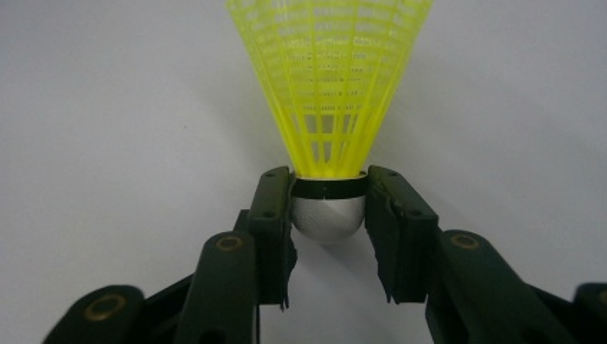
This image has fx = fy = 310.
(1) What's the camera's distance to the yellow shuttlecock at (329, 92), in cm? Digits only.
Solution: 7.4
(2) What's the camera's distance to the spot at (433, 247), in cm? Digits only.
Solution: 7.1
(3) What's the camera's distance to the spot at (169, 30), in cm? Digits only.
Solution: 14.4
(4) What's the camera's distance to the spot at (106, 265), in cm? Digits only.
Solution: 12.7
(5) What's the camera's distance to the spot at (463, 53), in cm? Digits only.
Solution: 14.0
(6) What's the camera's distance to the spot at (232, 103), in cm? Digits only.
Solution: 13.8
